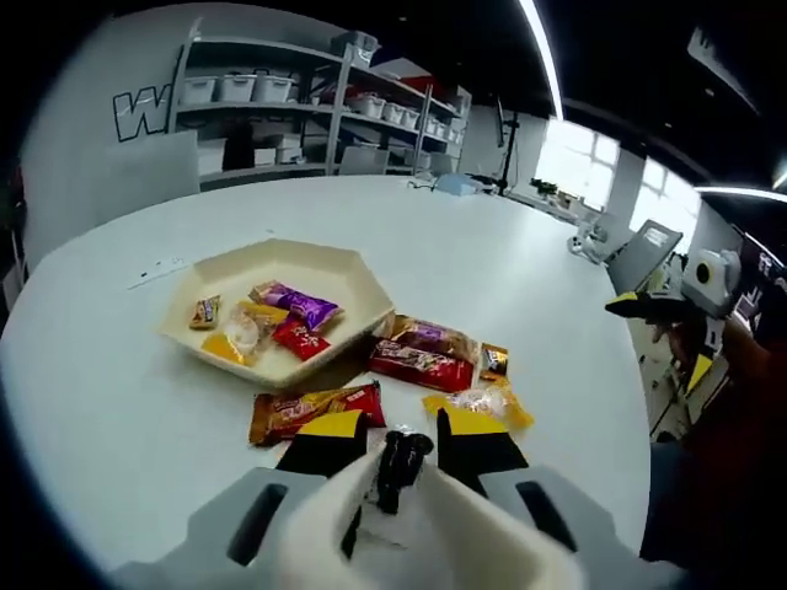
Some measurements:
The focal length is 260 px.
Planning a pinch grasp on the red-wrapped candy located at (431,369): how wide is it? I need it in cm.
I'd put it at 2.5 cm.
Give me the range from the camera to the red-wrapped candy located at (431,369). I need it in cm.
18.5 cm, roughly.
